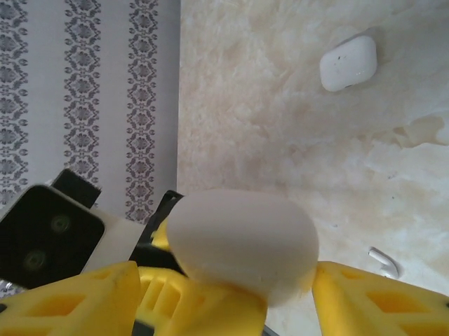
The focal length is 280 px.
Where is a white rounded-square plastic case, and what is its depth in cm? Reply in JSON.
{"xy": [349, 63], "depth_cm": 27.7}
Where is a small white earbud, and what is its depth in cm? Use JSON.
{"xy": [383, 260], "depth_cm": 26.9}
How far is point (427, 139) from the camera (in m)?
0.237
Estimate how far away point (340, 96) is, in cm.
30.7
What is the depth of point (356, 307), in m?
0.065
